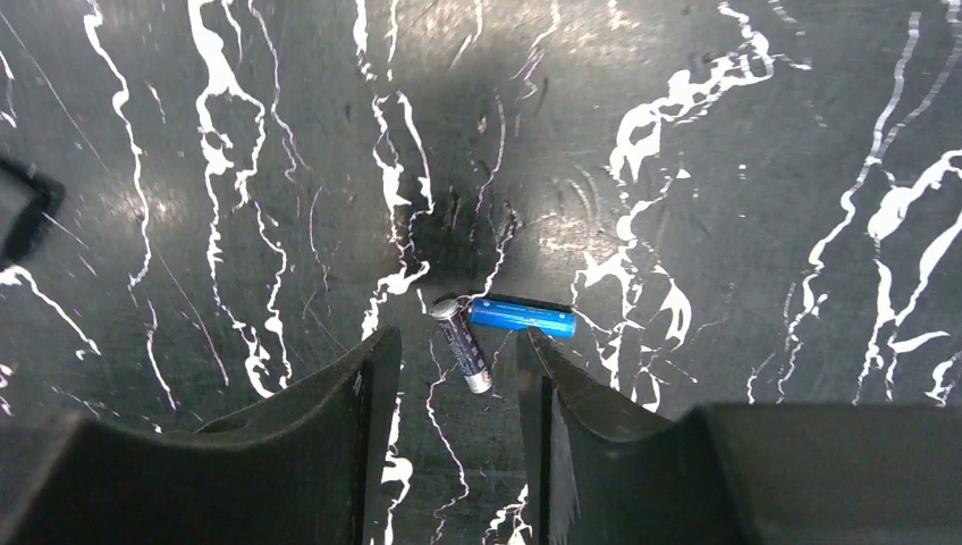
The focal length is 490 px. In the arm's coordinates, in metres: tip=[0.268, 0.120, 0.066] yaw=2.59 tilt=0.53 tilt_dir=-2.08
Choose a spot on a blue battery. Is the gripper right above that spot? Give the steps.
Blue battery: at (503, 315)
Spot straight below the gripper: (463, 276)
Gap right in the picture ≈ 0.016 m
Gap up in the picture ≈ -0.014 m
Picture right, in the arm's axes = (cos(yaw), sin(yaw)) = (cos(2.59), sin(2.59)) = (-0.852, 0.524)
Picture up, in the arm's axes = (-sin(yaw), cos(yaw)) = (-0.524, -0.852)
Move = gap right × picture right + gap up × picture up = 0.016 × (-0.852, 0.524) + (-0.014) × (-0.524, -0.852) = (-0.006, 0.020) m
New position = tip + move = (0.268, 0.120) + (-0.006, 0.020) = (0.262, 0.140) m
Length of the move = √((-0.006)² + 0.020²) = 0.021 m
Lined up (within 0.02 m)? 0.021 ≥ 0.02, so no
